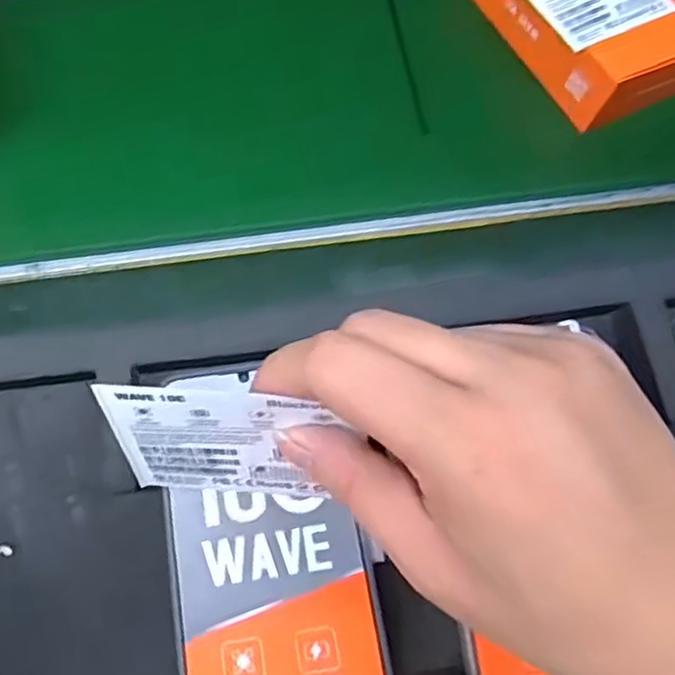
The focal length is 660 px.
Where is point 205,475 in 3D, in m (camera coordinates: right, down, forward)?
(-0.049, 0.049, 0.243)

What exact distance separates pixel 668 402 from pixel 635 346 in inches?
0.98

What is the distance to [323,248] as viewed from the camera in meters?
0.452

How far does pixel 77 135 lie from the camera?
53.7 cm

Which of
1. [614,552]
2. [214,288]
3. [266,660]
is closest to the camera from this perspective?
[614,552]

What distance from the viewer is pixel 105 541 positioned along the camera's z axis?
0.276m

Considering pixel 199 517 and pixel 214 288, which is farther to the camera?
pixel 214 288

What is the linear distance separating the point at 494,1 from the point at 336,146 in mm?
165

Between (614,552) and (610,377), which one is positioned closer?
(614,552)

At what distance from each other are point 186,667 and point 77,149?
1.421ft

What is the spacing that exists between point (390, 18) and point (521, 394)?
17.41 inches

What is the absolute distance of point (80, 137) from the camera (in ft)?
1.766

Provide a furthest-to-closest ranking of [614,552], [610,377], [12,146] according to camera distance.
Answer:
[12,146]
[610,377]
[614,552]

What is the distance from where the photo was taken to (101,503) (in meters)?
0.279

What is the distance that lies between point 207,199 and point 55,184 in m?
0.133

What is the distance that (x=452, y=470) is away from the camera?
0.161 metres

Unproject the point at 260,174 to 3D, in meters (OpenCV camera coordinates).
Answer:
(-0.068, -0.144, 0.558)

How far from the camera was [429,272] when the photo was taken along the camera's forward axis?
43.2 cm

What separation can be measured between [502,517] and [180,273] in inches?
12.26

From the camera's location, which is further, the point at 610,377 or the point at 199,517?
the point at 199,517

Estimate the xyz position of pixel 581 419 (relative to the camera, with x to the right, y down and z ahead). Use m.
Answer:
(0.057, 0.018, 0.170)

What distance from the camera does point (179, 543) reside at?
0.891 feet

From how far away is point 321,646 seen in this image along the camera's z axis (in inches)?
10.63
